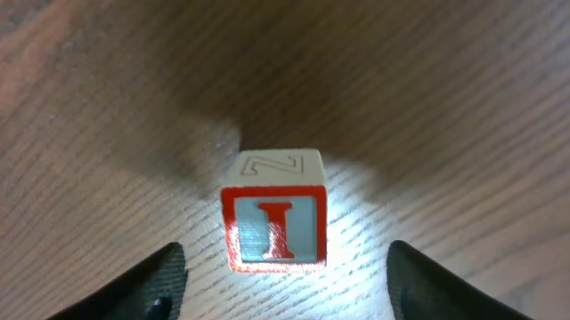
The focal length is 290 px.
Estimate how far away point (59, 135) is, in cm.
10.7
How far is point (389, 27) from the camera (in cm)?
9.0
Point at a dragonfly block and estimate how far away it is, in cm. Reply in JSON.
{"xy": [273, 190], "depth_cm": 7.7}
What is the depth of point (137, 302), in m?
0.069
